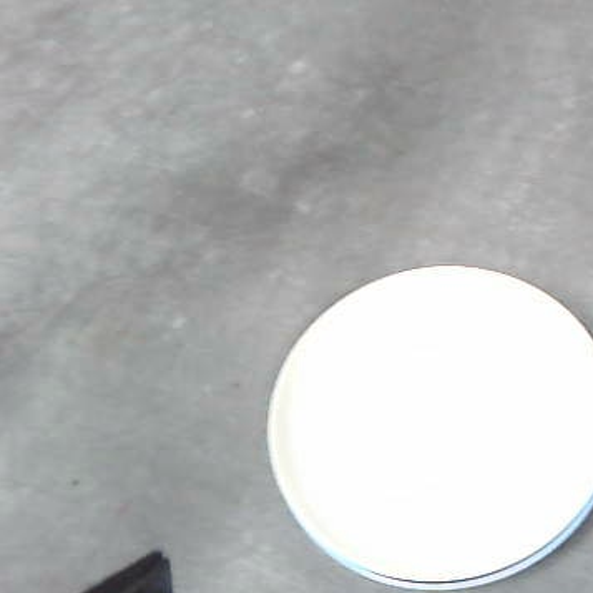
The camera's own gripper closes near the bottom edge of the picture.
Do we move right or left to line up with the white plate at (442, 414)?
A) left B) right
Answer: B
